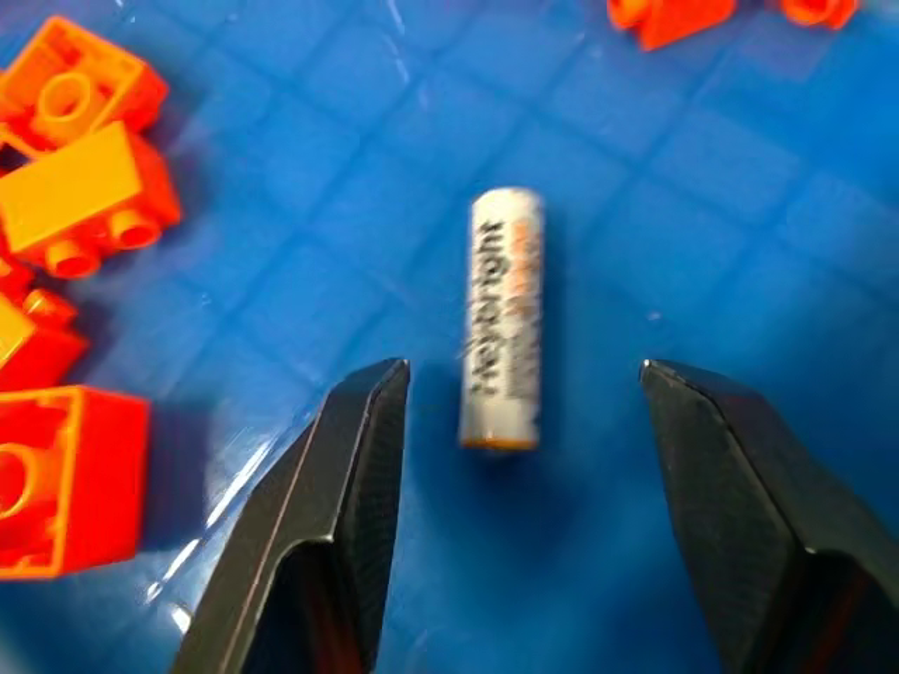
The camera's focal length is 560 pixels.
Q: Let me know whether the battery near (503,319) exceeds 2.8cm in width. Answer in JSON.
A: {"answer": false}
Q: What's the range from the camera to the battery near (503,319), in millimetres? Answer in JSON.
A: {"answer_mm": 107}
